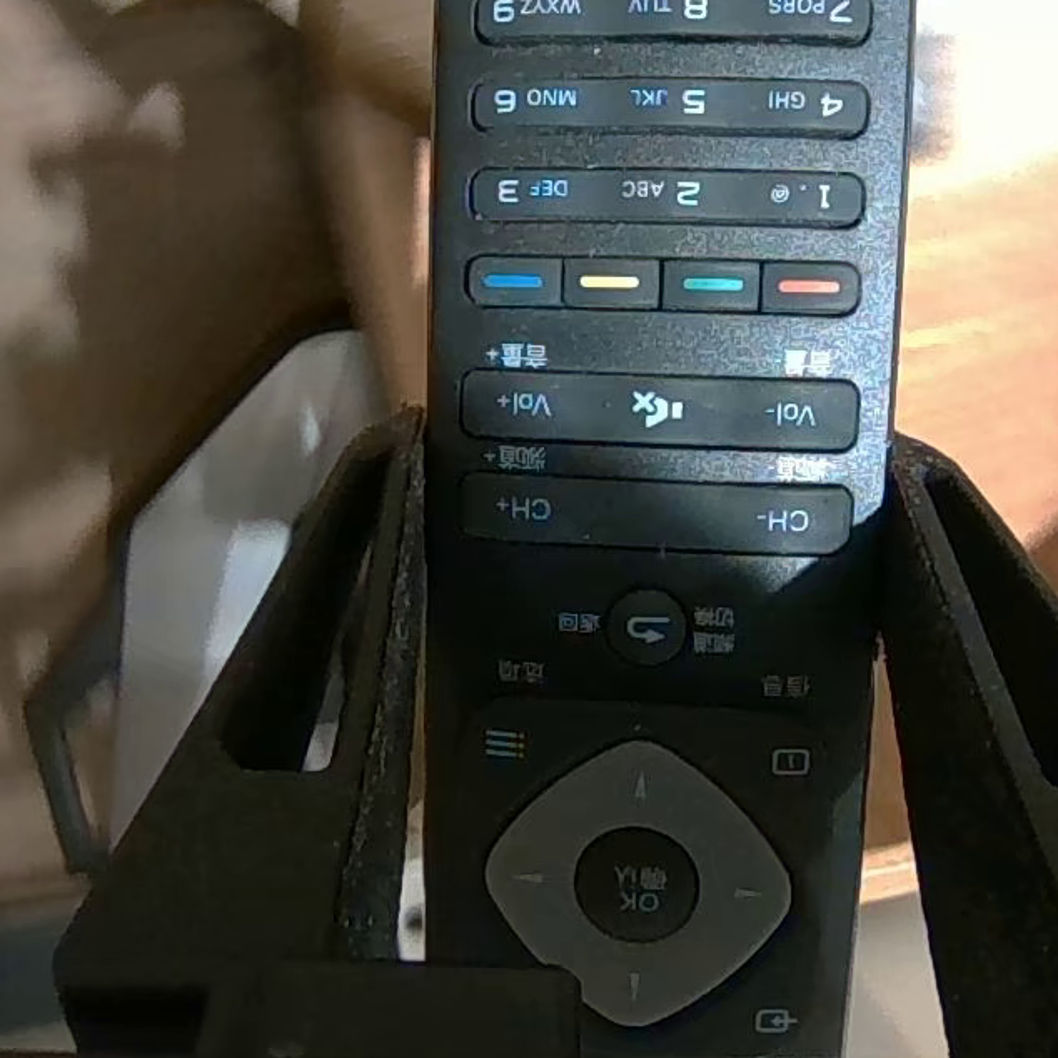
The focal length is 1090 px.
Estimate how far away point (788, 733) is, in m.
0.095
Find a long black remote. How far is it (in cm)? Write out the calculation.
Pixel: (571, 730)
Edge pixels: (427, 456), (884, 472)
Size in the image = sqrt((884 - 427)^2 + (472 - 456)^2) = 457 px
Actual size ≈ 4.1 cm
Depth = focal length * actual size / size in the image = 1090 * 4.1 / 457 = 9.8 cm
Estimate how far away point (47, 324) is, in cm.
79.4
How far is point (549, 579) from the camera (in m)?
0.099
